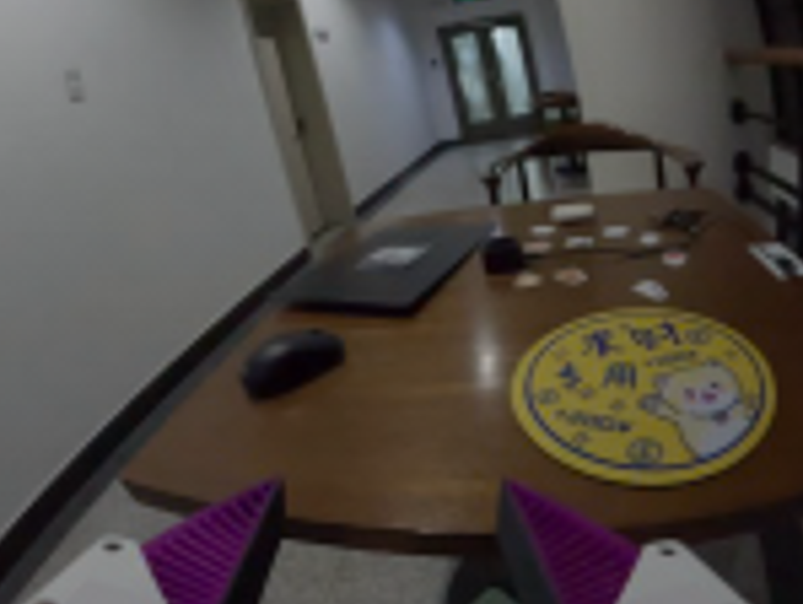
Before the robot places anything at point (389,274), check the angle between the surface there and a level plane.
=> 1°
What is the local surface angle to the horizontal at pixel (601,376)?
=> 1°
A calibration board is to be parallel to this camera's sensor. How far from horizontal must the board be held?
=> 66°
